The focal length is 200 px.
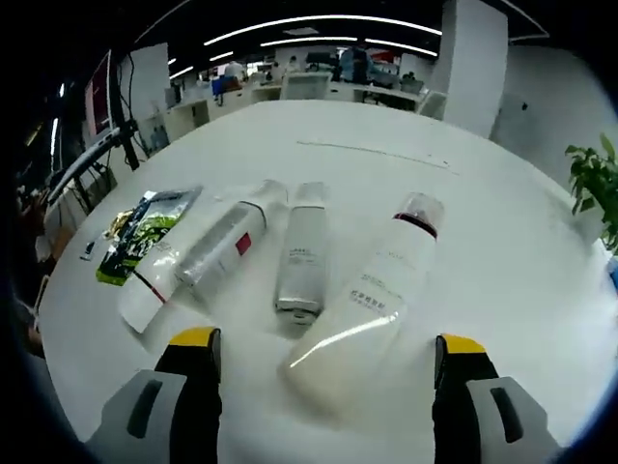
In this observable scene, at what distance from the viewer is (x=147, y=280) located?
0.107 metres

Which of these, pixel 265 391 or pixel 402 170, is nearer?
pixel 265 391

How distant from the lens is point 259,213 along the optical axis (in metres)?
0.159

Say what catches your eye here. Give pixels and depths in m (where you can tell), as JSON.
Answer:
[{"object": "slim silver-white tube", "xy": [301, 248], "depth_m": 0.131}, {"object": "round white table", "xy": [502, 251]}, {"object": "small gold packet", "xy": [118, 221]}]

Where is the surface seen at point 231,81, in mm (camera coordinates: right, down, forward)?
(-1213, -2166, 1923)

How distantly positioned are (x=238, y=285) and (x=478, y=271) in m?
0.210

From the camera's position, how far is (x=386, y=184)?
24.0 cm

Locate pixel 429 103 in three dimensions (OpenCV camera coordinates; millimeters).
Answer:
(876, -1117, 1201)

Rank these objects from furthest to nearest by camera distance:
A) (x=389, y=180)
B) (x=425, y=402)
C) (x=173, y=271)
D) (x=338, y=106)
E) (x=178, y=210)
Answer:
(x=338, y=106)
(x=389, y=180)
(x=178, y=210)
(x=173, y=271)
(x=425, y=402)

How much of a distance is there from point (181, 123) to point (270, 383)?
3.915 m

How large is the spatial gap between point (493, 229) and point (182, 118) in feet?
12.975

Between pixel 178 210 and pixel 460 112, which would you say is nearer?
pixel 178 210

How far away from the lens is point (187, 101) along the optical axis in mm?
2128

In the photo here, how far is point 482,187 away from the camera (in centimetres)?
26.3

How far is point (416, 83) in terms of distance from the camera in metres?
2.372

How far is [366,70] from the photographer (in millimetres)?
2180

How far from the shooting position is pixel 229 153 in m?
0.318

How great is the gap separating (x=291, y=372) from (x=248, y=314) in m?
0.062
